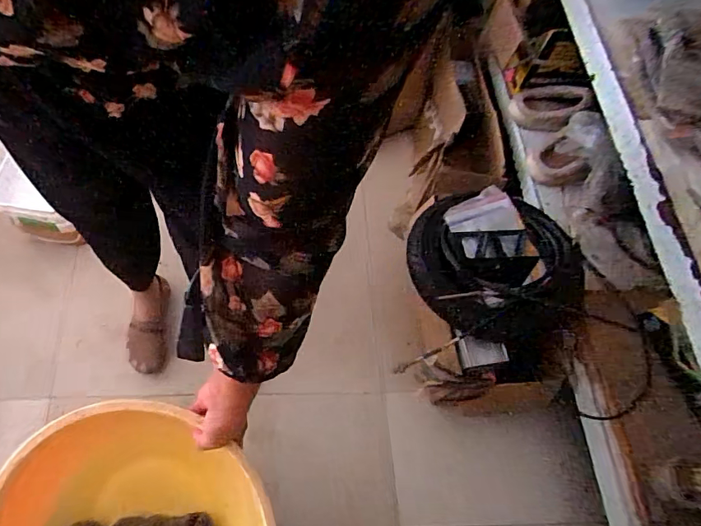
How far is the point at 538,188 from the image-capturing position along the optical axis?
1.222 m

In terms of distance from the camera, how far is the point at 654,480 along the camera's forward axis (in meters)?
0.996

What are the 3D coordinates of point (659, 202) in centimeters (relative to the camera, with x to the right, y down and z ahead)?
(48.5, -9.2, 82.8)

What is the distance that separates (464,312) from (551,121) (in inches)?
20.21

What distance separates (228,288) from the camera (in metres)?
0.400

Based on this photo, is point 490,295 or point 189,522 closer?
point 189,522

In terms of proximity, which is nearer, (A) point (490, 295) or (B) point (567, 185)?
(A) point (490, 295)

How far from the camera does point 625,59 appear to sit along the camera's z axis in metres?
0.957

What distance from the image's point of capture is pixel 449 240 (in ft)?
3.583

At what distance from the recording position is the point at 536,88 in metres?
1.255

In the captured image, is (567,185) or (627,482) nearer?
(627,482)

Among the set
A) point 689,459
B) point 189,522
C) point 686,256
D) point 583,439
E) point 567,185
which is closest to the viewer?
point 189,522

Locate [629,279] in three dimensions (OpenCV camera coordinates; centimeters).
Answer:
(61.5, 4.4, 114.3)

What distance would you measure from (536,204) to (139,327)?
102.6 cm

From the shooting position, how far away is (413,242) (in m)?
1.132

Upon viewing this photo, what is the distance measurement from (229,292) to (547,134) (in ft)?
3.451

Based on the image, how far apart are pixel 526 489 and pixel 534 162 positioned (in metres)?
0.834

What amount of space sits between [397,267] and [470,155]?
0.350 metres

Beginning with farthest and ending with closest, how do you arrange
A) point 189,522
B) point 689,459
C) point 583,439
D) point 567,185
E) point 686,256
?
point 567,185 → point 583,439 → point 689,459 → point 686,256 → point 189,522

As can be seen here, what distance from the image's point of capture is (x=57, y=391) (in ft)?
3.332

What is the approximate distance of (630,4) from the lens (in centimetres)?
100.6

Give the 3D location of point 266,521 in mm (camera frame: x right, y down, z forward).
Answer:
(-108, 326, 554)

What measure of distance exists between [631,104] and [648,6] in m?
0.208
